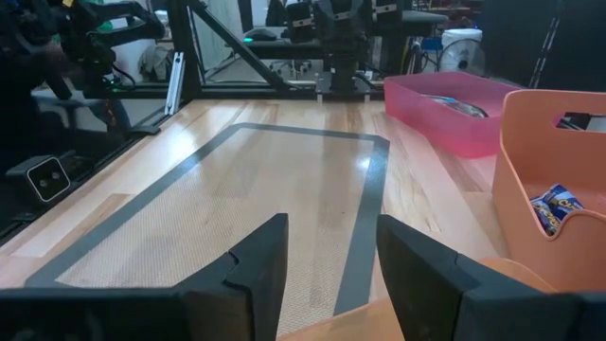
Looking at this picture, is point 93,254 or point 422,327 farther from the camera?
point 93,254

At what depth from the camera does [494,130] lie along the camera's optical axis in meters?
0.44

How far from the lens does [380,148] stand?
50.6cm

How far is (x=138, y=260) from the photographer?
292 millimetres

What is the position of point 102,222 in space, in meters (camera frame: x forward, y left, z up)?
(0.346, 0.228, -0.057)

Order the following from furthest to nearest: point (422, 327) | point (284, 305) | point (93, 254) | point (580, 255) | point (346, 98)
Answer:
point (346, 98) → point (93, 254) → point (284, 305) → point (580, 255) → point (422, 327)

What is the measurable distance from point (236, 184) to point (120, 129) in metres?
0.34

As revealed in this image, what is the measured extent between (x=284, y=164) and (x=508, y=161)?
0.922 feet

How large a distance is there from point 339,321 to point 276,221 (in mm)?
109

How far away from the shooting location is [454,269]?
0.07 metres

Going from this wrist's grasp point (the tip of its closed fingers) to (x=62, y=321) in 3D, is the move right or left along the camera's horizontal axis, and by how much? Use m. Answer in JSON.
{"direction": "left", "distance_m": 0.039}

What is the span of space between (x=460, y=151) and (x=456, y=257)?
455 mm

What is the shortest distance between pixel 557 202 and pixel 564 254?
0.565ft

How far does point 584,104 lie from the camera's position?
1.205ft

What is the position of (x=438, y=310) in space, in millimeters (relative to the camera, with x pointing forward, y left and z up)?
(65, -29, -30)

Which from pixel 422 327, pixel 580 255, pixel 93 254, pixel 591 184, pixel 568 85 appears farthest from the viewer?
pixel 568 85

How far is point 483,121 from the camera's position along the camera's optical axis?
43.6cm

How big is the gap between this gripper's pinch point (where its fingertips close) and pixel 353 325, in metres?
0.10

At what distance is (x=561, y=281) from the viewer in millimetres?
193

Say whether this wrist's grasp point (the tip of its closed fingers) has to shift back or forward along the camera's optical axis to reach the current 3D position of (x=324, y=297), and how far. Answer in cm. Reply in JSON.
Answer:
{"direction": "forward", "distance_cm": 14.2}

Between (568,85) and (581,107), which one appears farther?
(568,85)

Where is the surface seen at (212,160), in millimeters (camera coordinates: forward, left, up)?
(477, 141, 17)

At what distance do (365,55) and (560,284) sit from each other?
22.67 inches

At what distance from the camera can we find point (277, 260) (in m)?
0.08

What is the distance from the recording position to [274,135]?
0.56 m

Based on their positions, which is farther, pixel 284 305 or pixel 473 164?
pixel 473 164

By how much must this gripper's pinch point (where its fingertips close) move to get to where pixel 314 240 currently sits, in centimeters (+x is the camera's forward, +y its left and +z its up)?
(20.4, -0.1, -5.1)
